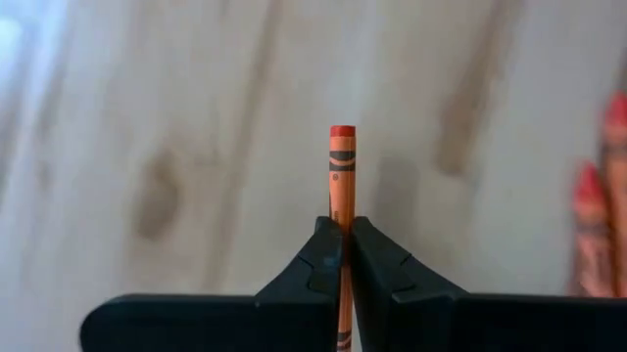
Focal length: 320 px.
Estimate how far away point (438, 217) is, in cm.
11.7
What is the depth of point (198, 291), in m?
0.122
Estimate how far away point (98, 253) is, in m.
0.125
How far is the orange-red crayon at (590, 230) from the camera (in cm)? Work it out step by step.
Actual size ~ 1.1 cm
Endpoints: (576, 231), (608, 229)
Size in the image = sqrt((608 - 576)**2 + (231 - 229)**2) = 32 px
Distance = focal length * actual size / size in the image = 320 * 1.1 / 32 = 11.0 cm
